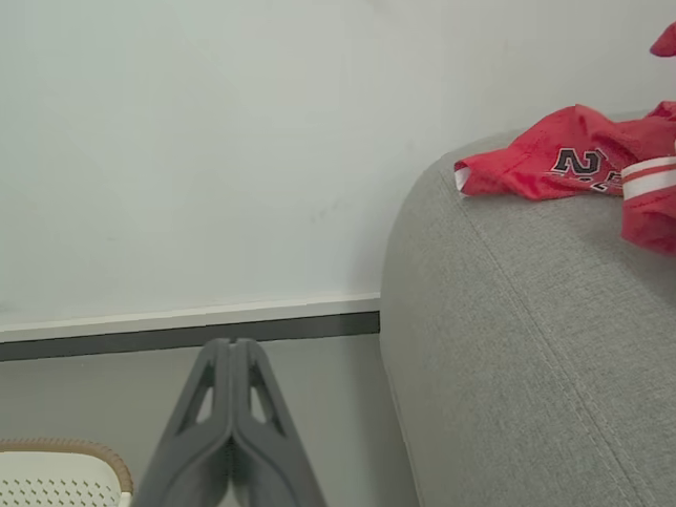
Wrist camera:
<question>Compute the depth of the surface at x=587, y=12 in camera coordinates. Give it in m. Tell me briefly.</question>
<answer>0.590 metres from the camera.</answer>
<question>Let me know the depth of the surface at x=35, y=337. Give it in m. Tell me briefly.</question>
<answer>Looks like 0.707 metres.</answer>
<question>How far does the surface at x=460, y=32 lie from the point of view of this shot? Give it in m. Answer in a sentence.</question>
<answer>It's roughly 0.584 metres from the lens.</answer>
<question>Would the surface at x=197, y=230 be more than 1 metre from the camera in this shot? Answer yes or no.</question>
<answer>no</answer>
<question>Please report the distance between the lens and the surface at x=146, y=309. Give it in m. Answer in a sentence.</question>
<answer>That's 0.718 metres.</answer>
